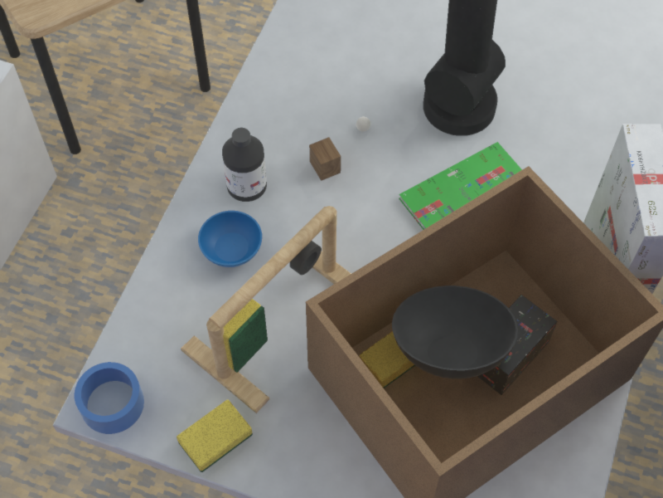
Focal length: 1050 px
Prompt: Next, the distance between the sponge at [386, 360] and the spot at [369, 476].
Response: approximately 0.18 meters

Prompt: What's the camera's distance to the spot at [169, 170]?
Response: approximately 2.65 meters

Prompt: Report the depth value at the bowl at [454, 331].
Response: approximately 1.58 meters

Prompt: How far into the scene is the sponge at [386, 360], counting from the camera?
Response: approximately 1.59 meters

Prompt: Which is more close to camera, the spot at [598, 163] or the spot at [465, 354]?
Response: the spot at [465, 354]

